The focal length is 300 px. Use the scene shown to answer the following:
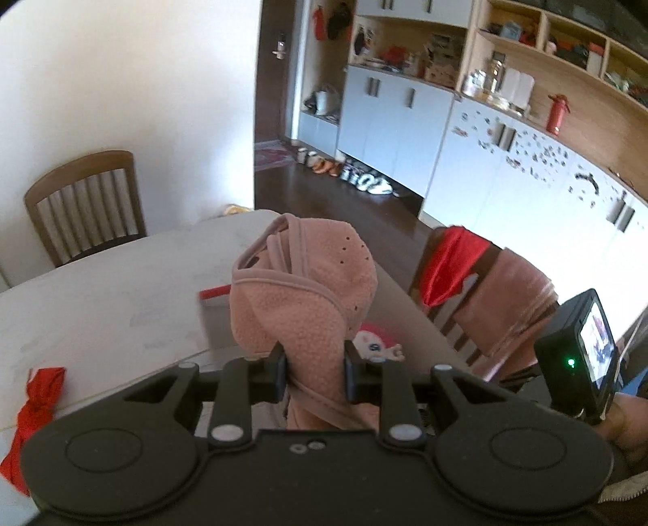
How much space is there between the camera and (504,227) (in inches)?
54.29

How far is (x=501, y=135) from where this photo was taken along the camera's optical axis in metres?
1.201

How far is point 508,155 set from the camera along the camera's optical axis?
1.210 metres

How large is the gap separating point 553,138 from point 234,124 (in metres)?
1.410

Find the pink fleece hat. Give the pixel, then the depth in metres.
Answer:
(300,291), 0.125 metres

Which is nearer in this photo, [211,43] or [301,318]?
[301,318]

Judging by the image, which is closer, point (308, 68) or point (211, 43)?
point (211, 43)

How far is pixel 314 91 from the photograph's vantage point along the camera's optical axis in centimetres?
229.4

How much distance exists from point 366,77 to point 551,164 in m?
1.324

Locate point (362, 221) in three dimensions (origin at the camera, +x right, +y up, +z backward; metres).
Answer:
(0.265, 0.329, -1.837)

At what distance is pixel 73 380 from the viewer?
0.255m

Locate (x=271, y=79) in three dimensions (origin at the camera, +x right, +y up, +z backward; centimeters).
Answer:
(-41.9, 170.3, -221.7)

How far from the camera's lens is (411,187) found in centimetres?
182.1

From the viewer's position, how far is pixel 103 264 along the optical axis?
39.7 cm

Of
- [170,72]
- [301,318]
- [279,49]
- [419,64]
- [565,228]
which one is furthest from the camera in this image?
[279,49]

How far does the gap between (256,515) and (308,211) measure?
188.2cm

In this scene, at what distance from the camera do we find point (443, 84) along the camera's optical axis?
56.71 inches

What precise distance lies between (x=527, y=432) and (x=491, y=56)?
1.976m
